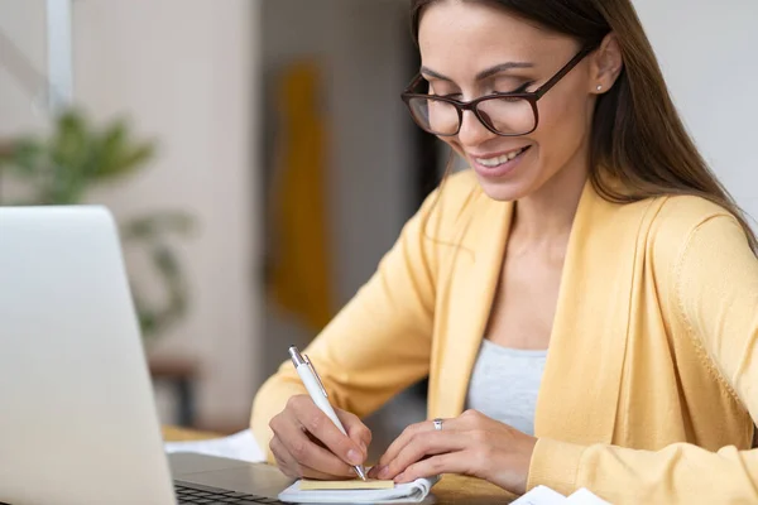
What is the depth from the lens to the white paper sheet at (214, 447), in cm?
161.6
